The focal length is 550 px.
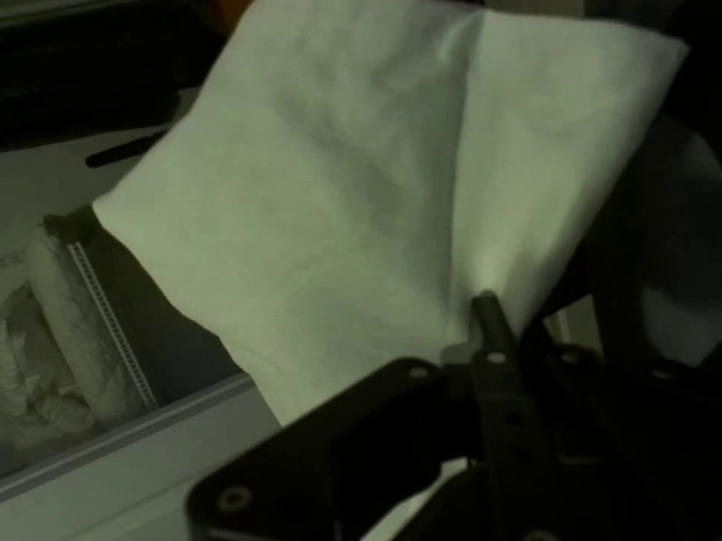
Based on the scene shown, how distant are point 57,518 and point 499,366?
1.17 metres

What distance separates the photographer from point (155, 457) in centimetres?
107.5

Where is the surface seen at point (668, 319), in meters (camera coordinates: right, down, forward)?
(0.118, 0.019, 0.204)

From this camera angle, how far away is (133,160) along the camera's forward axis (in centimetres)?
158.5

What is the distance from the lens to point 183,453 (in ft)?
3.57

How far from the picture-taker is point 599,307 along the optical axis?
245mm

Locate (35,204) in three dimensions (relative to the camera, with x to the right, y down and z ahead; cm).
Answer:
(-85.7, -17.4, 152.5)

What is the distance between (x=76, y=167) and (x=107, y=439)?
810 millimetres

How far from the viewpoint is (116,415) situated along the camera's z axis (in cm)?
124.9

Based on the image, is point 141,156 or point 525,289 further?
point 141,156

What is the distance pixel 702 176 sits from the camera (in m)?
0.17

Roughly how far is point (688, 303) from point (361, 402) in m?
0.15

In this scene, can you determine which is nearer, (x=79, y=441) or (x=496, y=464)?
(x=496, y=464)

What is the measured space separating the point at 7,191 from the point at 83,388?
61.1 cm

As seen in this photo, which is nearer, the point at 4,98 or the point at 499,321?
the point at 499,321

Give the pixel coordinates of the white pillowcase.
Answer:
[364, 181]

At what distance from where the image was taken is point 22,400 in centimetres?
123.4

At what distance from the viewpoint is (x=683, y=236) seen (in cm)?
18.9
